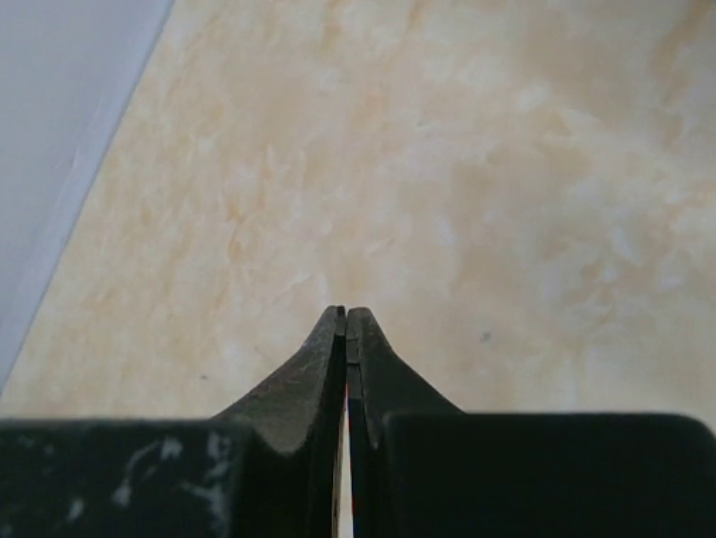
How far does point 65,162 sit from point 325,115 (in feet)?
0.912

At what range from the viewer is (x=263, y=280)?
1.121ft

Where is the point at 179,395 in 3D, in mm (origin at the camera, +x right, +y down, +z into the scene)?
(-124, 87, 384)

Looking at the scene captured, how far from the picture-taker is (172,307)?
39.2 centimetres

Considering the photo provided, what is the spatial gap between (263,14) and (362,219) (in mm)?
161

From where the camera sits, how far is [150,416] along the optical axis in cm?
40.2

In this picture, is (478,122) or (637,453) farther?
(478,122)

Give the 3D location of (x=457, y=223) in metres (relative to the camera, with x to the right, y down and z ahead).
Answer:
(0.048, -0.022, 0.269)

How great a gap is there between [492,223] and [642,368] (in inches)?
3.49

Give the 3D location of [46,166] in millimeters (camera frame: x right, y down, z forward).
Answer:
(-266, -87, 463)

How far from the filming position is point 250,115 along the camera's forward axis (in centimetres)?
35.4

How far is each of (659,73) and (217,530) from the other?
0.252 metres

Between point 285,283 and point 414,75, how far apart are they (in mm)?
139

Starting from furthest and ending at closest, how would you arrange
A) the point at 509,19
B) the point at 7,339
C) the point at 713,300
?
the point at 7,339 > the point at 509,19 > the point at 713,300

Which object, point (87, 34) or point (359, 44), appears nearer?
point (359, 44)

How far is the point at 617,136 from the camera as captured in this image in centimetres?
22.9

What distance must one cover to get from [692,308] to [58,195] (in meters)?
0.486

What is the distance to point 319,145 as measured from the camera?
320mm

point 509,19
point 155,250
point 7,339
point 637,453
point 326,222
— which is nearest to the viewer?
point 637,453

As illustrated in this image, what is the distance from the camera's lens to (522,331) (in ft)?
0.816

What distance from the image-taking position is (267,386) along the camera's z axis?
9.5 centimetres

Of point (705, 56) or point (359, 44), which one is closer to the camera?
point (705, 56)

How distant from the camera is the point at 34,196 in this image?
0.473 meters
